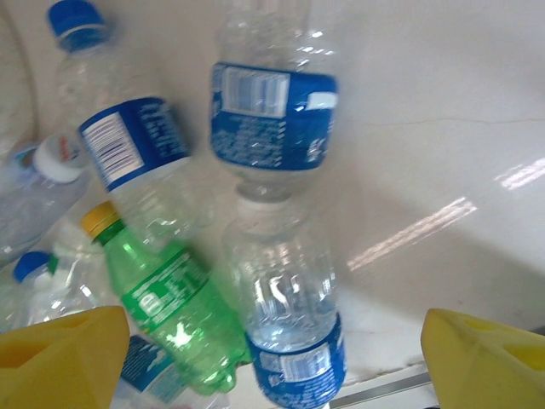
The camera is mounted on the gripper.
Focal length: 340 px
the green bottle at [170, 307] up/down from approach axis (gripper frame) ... down by 9 centimetres
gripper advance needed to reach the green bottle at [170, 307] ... 10 centimetres
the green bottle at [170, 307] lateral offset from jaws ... left by 7 centimetres
